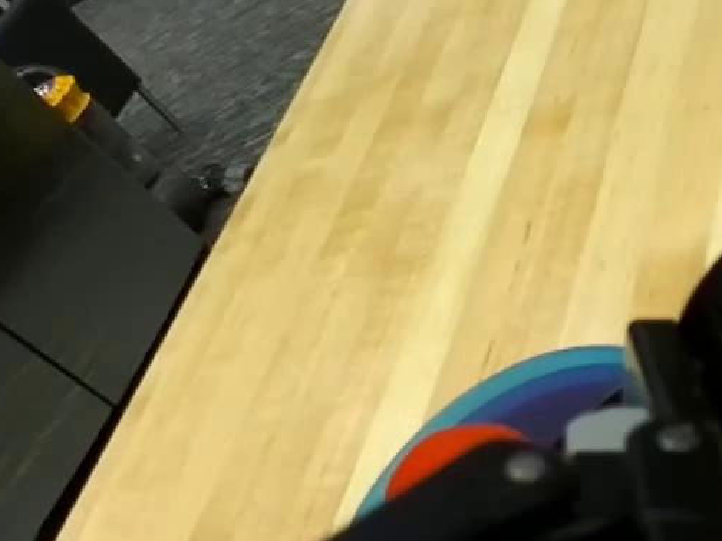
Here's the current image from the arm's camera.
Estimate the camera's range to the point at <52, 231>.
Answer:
around 2.68 metres
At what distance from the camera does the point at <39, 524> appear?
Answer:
around 2.54 metres
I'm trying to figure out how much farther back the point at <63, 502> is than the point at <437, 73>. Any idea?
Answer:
around 2.03 metres
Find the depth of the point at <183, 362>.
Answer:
around 0.53 metres
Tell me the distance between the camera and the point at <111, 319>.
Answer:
around 2.75 metres
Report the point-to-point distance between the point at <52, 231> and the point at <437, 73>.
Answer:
around 2.25 metres
